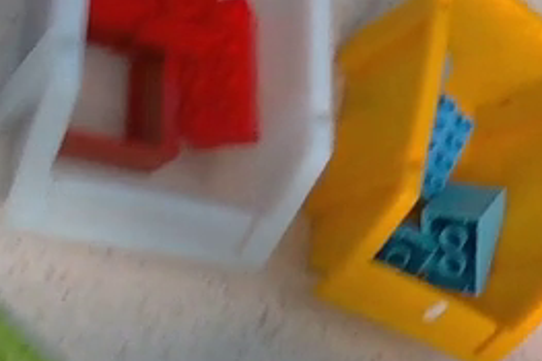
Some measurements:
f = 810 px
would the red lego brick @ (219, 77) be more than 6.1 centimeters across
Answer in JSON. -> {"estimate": false}
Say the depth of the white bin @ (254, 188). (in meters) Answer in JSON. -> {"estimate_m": 0.359}
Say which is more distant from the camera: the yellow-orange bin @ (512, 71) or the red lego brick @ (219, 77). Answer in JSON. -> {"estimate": "yellow-orange bin"}
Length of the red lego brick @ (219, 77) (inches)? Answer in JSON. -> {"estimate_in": 2.3}
